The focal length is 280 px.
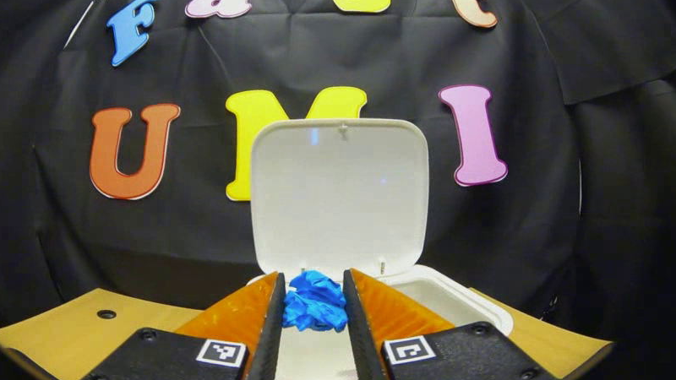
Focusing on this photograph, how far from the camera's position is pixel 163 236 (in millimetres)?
542

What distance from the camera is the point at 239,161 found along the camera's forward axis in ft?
1.909

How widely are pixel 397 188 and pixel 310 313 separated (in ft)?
0.618

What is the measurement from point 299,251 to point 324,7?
0.732m

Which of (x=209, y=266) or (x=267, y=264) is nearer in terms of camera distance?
(x=267, y=264)

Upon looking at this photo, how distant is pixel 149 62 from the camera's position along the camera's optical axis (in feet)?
1.724

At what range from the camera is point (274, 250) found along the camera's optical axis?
0.269 metres

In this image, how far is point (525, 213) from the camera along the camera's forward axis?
0.618 metres

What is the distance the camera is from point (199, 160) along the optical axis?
571 mm

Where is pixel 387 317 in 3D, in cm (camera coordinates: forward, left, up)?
(9.8, -2.1, -5.9)

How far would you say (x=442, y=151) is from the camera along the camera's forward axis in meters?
0.640

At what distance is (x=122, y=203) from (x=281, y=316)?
653 millimetres

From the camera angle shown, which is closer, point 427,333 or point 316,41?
point 427,333

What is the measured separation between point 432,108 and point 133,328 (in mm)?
939

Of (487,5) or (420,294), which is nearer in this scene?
(420,294)

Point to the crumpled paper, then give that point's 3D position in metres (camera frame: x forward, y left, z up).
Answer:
[313, 301], at (0.127, 0.011, -0.065)

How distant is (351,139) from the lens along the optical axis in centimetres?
26.3

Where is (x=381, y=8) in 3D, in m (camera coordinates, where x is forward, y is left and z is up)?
(0.614, -0.143, 0.591)
